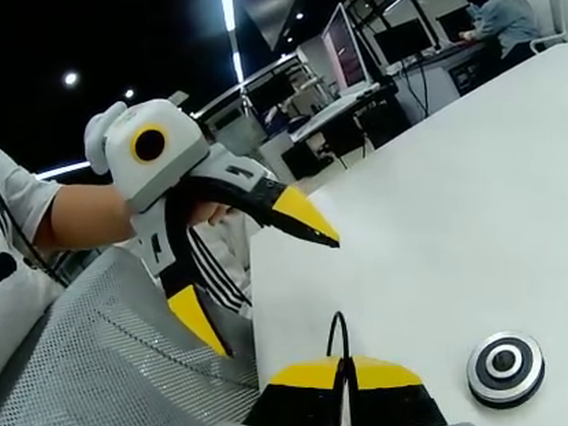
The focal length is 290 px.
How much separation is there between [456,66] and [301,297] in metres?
1.995

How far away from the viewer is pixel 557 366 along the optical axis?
0.264ft

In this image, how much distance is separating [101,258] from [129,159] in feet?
0.500

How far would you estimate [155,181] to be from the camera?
0.644 feet

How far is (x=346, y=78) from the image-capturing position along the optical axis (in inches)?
30.76

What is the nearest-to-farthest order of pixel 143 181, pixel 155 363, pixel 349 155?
pixel 143 181
pixel 155 363
pixel 349 155

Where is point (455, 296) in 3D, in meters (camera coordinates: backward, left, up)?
(-0.173, -0.119, -0.060)

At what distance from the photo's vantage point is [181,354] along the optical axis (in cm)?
23.6

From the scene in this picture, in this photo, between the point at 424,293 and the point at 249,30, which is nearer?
the point at 424,293

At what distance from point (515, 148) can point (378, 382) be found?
34.3 centimetres

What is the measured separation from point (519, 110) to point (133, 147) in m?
0.523

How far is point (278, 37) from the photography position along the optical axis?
82.4 centimetres

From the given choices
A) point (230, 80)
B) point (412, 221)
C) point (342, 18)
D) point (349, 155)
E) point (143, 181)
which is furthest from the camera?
point (230, 80)

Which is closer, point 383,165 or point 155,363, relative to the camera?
point 155,363

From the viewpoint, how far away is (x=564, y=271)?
0.117 meters

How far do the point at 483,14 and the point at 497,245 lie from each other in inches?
80.98

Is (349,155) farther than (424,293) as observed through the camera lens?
Yes

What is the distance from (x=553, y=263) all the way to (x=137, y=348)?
334mm

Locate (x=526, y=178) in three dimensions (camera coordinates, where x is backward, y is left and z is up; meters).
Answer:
(-0.213, -0.239, 0.037)

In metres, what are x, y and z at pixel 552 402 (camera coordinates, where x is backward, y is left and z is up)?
(-0.069, -0.123, -0.093)

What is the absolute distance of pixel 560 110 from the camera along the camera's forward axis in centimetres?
25.5

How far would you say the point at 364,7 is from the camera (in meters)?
3.700

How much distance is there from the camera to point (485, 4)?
1.184 meters
